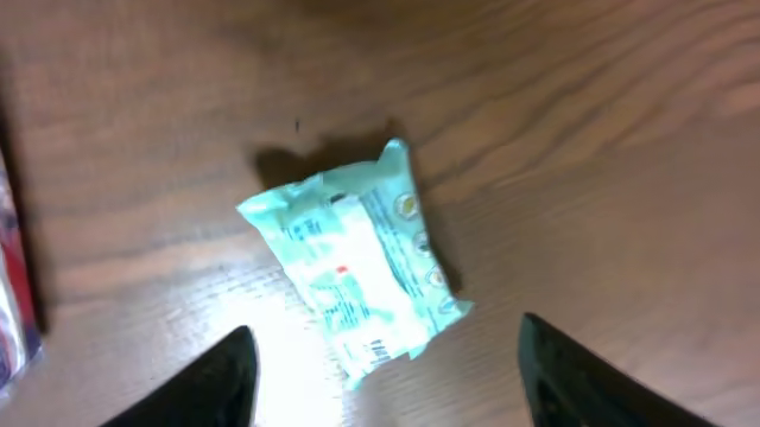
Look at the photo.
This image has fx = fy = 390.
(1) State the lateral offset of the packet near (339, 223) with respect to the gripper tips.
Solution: Left 17 mm
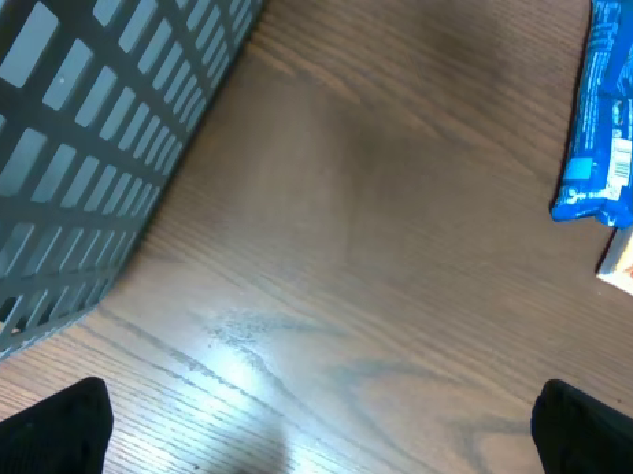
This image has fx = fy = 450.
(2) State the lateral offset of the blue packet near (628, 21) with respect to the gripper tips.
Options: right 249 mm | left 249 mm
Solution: right 249 mm
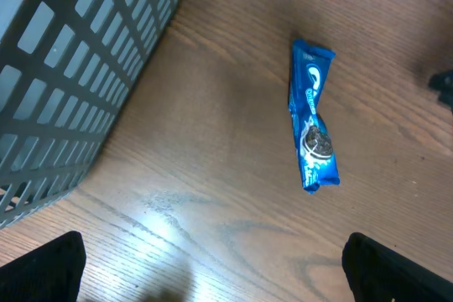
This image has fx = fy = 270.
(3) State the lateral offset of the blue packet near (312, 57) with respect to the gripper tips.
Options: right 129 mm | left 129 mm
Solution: right 129 mm
